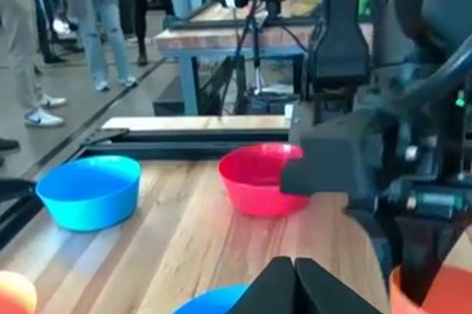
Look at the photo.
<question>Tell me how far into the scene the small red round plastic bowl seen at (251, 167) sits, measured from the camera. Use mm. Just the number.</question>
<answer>595</answer>
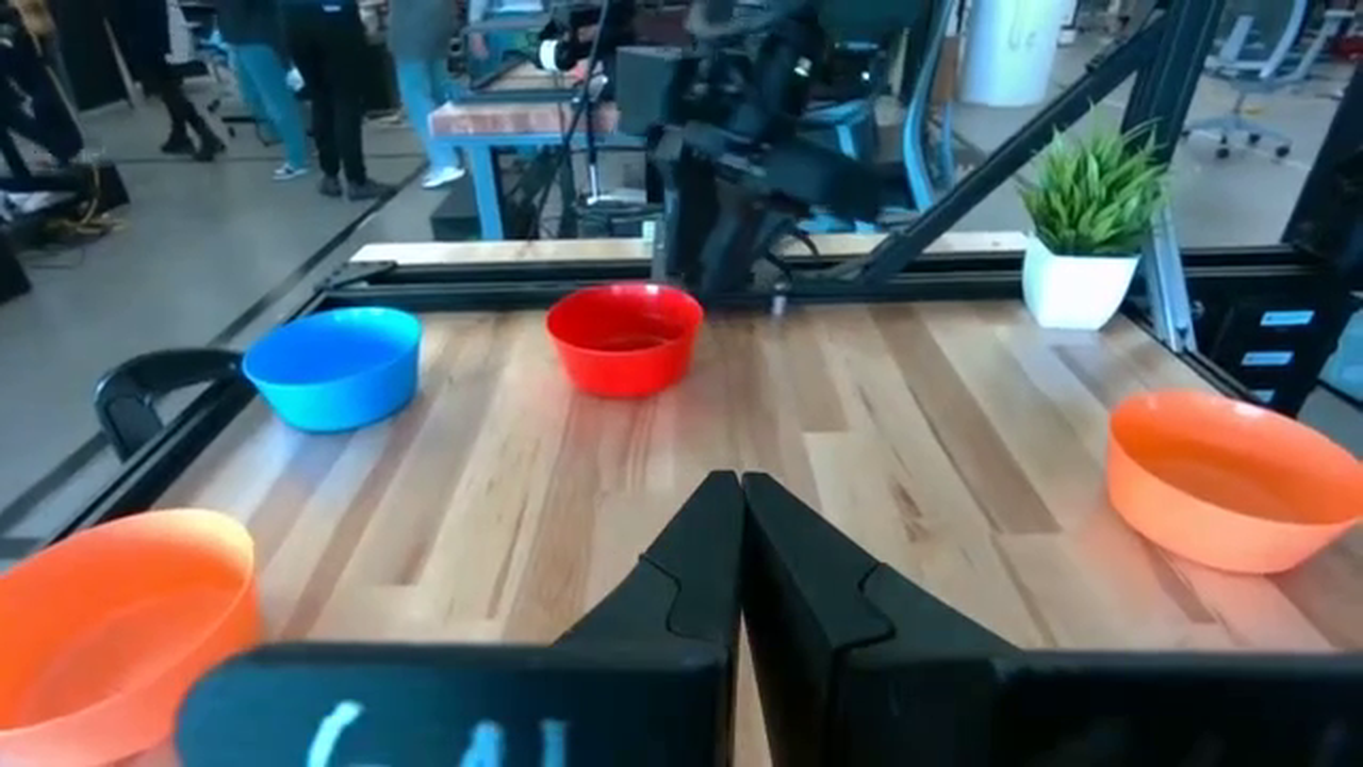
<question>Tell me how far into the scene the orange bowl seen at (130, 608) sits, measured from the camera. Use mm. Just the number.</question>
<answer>343</answer>
